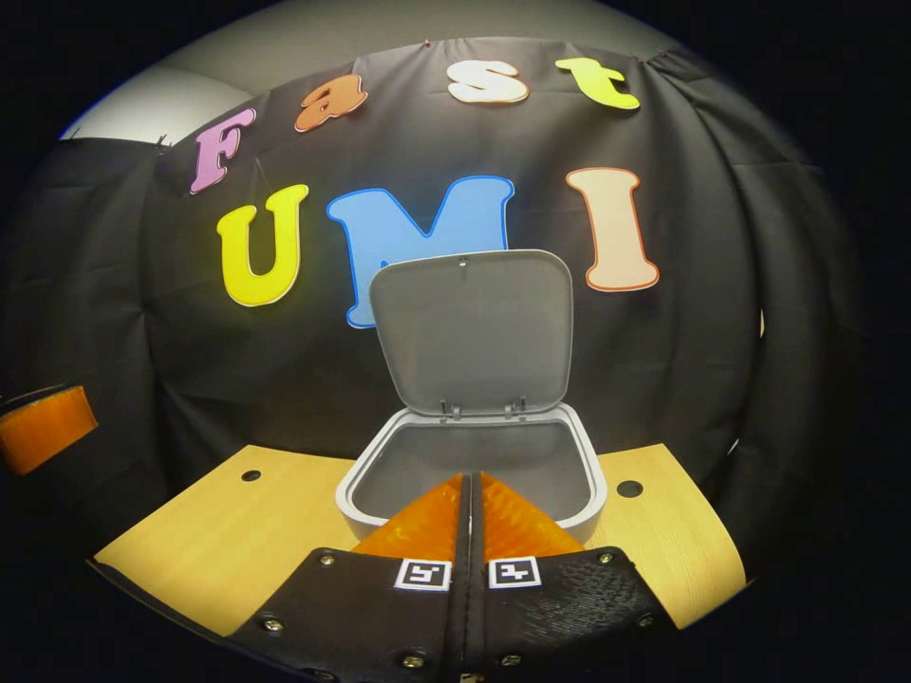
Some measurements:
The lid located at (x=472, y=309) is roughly 20.1 cm across.
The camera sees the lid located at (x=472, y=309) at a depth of 29.8 cm.
